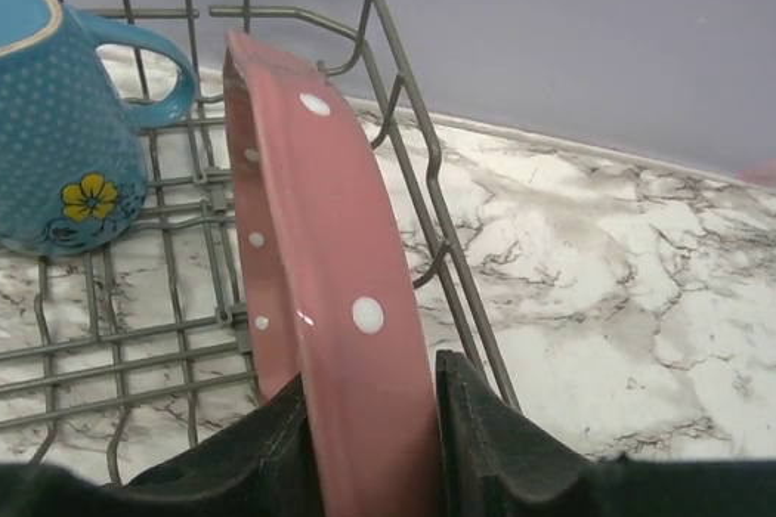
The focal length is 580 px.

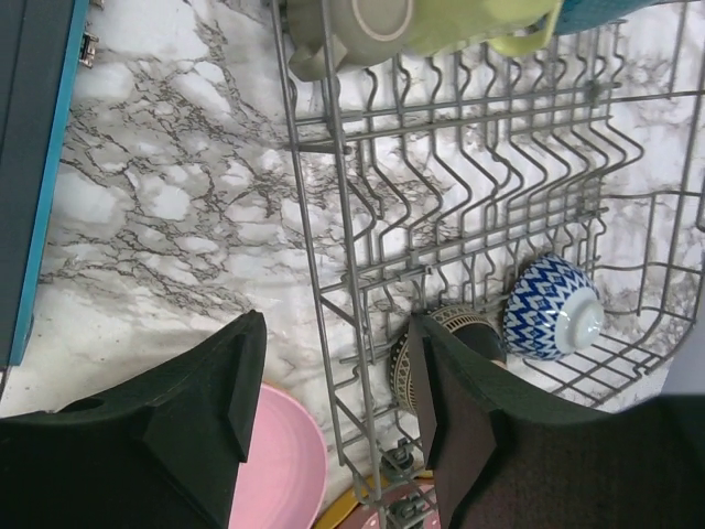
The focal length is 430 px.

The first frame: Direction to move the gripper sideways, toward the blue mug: left.
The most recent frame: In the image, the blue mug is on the right.
